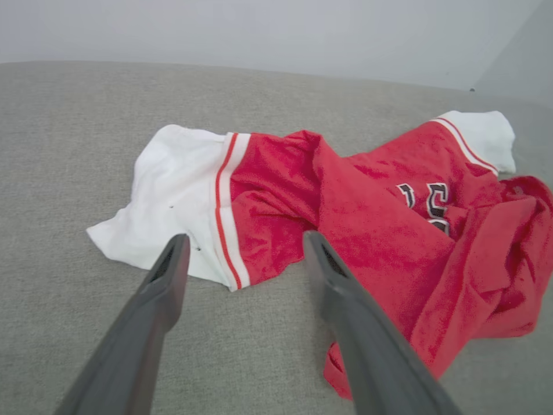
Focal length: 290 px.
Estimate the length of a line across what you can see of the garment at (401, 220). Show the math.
Physical size ≈ 35.7 cm
Opposite edges: (157, 131), (550, 274)
Size in pixels = √((550 - 157)² + (274 - 131)²) = 418 px
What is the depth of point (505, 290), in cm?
21.1
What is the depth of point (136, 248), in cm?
20.7
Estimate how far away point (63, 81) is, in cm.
33.4
